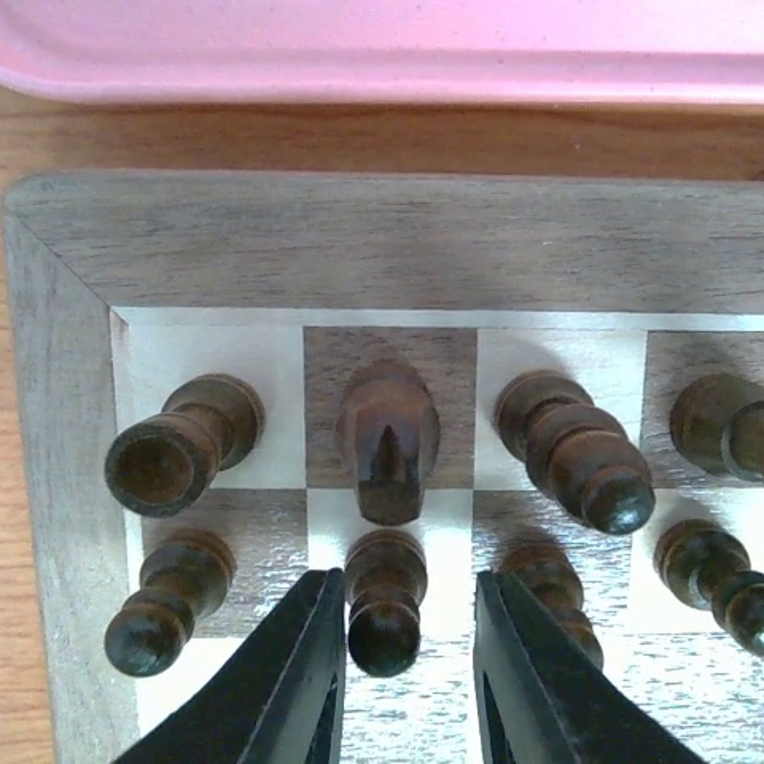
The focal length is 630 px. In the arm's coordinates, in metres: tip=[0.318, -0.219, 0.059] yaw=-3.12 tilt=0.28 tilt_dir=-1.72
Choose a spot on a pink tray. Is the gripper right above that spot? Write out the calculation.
Pink tray: at (549, 51)
Going straight down, the gripper lands at: (412, 609)
Error right in the picture ≈ 0.030 m
Error up in the picture ≈ 0.095 m
Picture right, in the arm's axes = (cos(yaw), sin(yaw)) = (cos(-3.12), sin(-3.12)) = (-1.000, -0.022)
Picture up, in the arm's axes = (-sin(yaw), cos(yaw)) = (0.022, -1.000)
Move = error right · picture right + error up · picture up = 0.030 · (-1.000, -0.022) + 0.095 · (0.022, -1.000) = (-0.028, -0.096) m
Goal = tip + move = (0.318, -0.219) + (-0.028, -0.096) = (0.290, -0.315) m
Length of the move = √((-0.028)² + (-0.096)²) = 0.100 m
Lined up (within 0.02 m)? 0.100 ≥ 0.02, so no
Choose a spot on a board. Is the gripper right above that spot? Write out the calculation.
Board: at (153, 279)
Going straight down, the gripper lands at: (412, 609)
Error right in the picture ≈ -0.043 m
Error up in the picture ≈ 0.050 m
Picture right, in the arm's axes = (cos(yaw), sin(yaw)) = (cos(-3.12), sin(-3.12)) = (-1.000, -0.022)
Picture up, in the arm's axes = (-sin(yaw), cos(yaw)) = (0.022, -1.000)
Move = error right · picture right + error up · picture up = -0.043 · (-1.000, -0.022) + 0.050 · (0.022, -1.000) = (0.044, -0.049) m
Goal = tip + move = (0.318, -0.219) + (0.044, -0.049) = (0.362, -0.268) m
Length of the move = √(0.044² + (-0.049)²) = 0.066 m
Lined up (within 0.02 m)? 0.066 ≥ 0.02, so no
